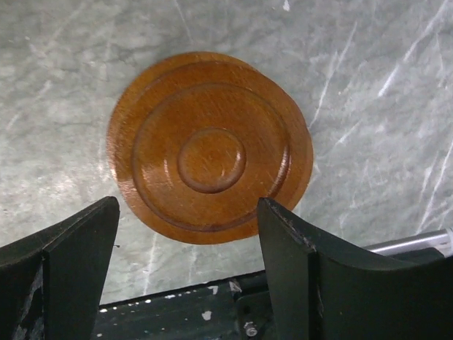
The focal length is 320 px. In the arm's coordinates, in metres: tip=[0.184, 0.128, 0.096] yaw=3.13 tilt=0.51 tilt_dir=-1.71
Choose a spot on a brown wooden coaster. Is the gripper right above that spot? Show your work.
Brown wooden coaster: at (190, 154)
Spot straight below the gripper: (185, 173)
Gap right in the picture: about 0.003 m
Gap up in the picture: about 0.012 m
Picture right, in the arm's axes = (cos(yaw), sin(yaw)) = (cos(3.13), sin(3.13)) = (-1.000, 0.012)
Picture up, in the arm's axes = (-sin(yaw), cos(yaw)) = (-0.012, -1.000)
Move = gap right * picture right + gap up * picture up = 0.003 * (-1.000, 0.012) + 0.012 * (-0.012, -1.000) = (-0.003, -0.012) m
Target = tip + move = (0.184, 0.128) + (-0.003, -0.012) = (0.181, 0.116) m
Length of the move = sqrt((-0.003)^2 + (-0.012)^2) = 0.012 m
Lined up (within 0.02 m)? 0.012 < 0.02, so yes
